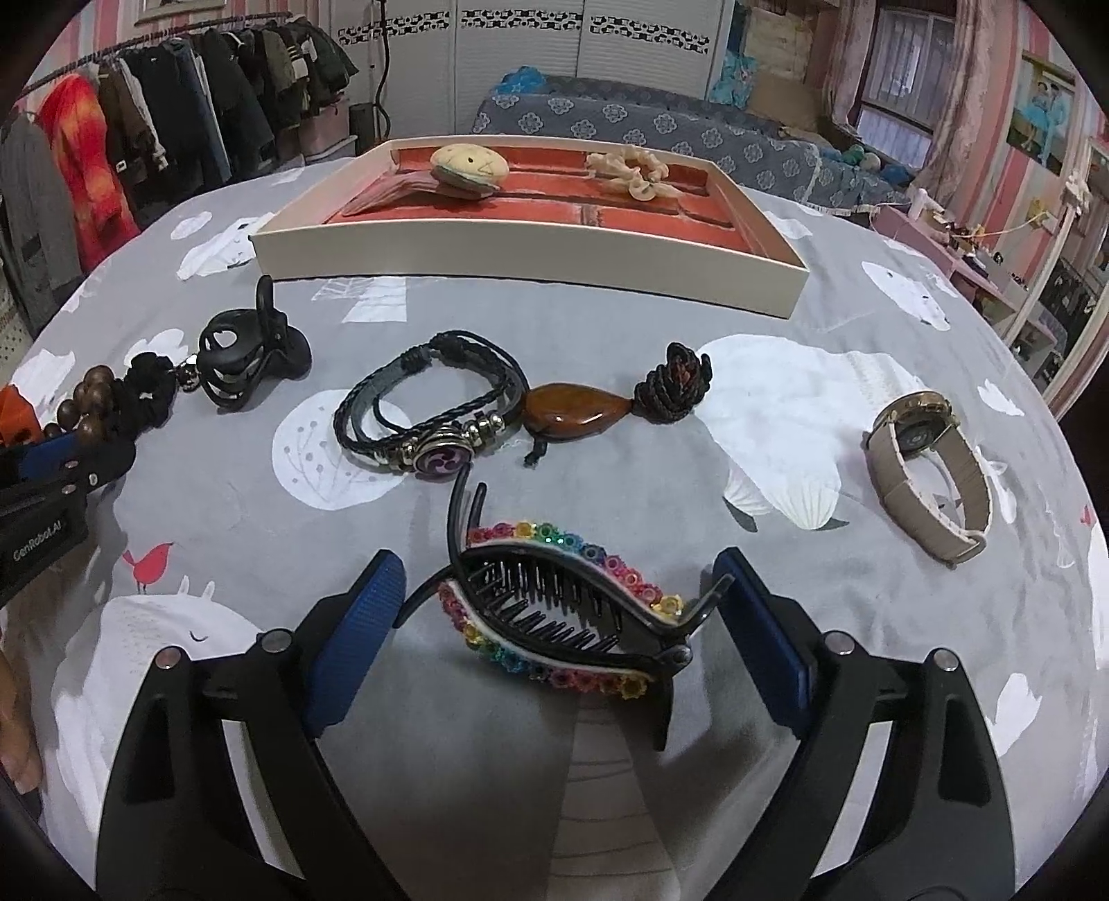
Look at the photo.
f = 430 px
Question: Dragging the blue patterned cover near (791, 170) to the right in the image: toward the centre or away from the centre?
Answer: Away from the centre

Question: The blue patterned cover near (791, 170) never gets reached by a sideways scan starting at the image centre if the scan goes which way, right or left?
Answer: Left

